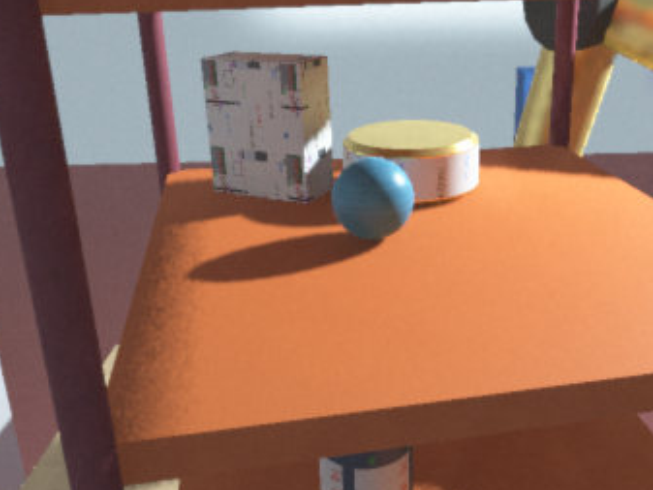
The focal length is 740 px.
how far is it the box at <270, 124> to the ball at <373, 198>
(1) 10.7 cm
(2) 18.6 cm
(1) 10.7 cm

Taking depth into account, what's the distance between the spot at <539, 349> and the can at <421, 155>?
(1) 24.7 cm
(2) 17.3 cm
(2) 17.3 cm

Depth to the can at <421, 155>, please.
(1) 23.6 cm
(2) 42.2 cm
(3) 13.2 cm
(2) 42.2 cm

What's the range from the camera to the spot at <155, 16>?
(1) 21.1 cm
(2) 32.0 cm
(3) 48.7 cm
(4) 74.1 cm
(3) 48.7 cm

What is the true 3D distance from the spot at <155, 16> to the spot at <51, 239>?
(1) 14.6 cm
(2) 6.7 cm
(3) 31.8 cm
(3) 31.8 cm

What's the camera's distance to the ball at <373, 198>?
(1) 13.0 cm
(2) 21.8 cm
(3) 61.1 cm
(4) 36.5 cm
(4) 36.5 cm

How much more distant than the spot at <51, 239> is the spot at <539, 349>?
(1) 14.3 cm
(2) 10.0 cm
(3) 7.0 cm
(3) 7.0 cm

how far behind the spot at <365, 308>, depth-wise, is the spot at <475, 175>?
(1) 28.1 cm
(2) 13.3 cm
(2) 13.3 cm

